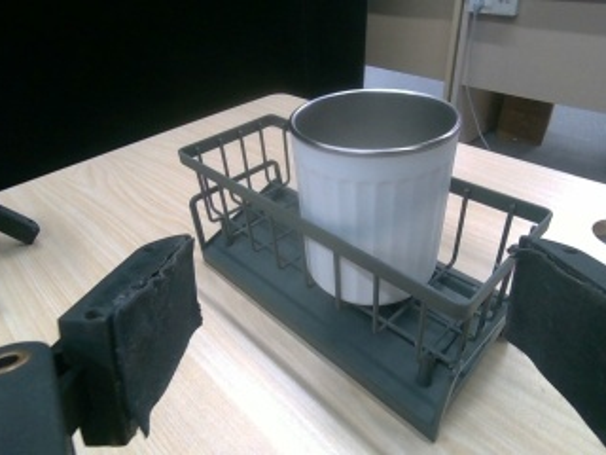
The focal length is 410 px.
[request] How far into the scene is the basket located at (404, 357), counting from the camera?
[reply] about 24.1 cm
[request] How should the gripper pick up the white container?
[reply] Grip it gently near the rim and lift it straight up so it clears the wire sides.
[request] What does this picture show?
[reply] It shows a white cup standing in a dark wire basket on a wooden table, with a robot's gripper fingers on either side.
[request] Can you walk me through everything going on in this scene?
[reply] A white cup with a silver rim and metallic interior sits inside a dark grey wire basket with a solid tray beneath it, on a light wood table. Two dark gripper fingers reach in from the left and right edges of the view. Behind the table there is a large black area on the left and a cabinet-like panel with a cord on the right.
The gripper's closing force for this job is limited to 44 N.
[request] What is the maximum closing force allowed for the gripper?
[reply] 44 N
